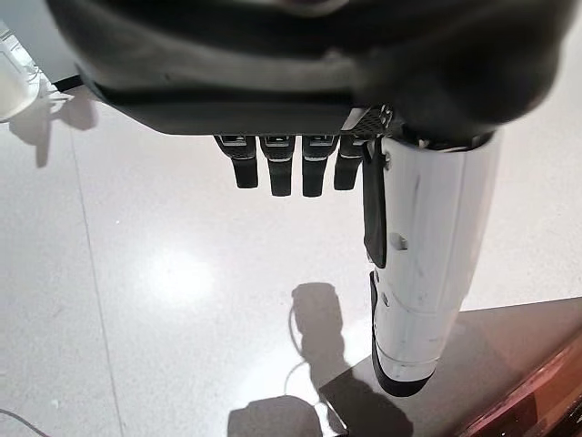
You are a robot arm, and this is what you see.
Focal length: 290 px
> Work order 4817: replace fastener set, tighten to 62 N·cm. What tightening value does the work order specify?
62 N·cm
> From where the camera is, is the point at (506,350) the more distant one compared to the pale floor seen at (137,300)?
No.
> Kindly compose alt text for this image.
A black and white robotic hand is held above a shiny, pale floor marked by shadows and bright reflections.
> Along the camera's optical axis, how much farther is the point at (137,148) than the point at (75,228)?
I'd say 99 millimetres.
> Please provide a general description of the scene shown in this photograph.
A black and white robotic hand extends from the top of the view over a pale, glossy floor, with four dark fingertips and a large white digit visible. Bright reflections and dark shadows appear on the floor. A brownish surface with a reddish edge occupies the lower right corner, and part of a white object is visible at the upper left.
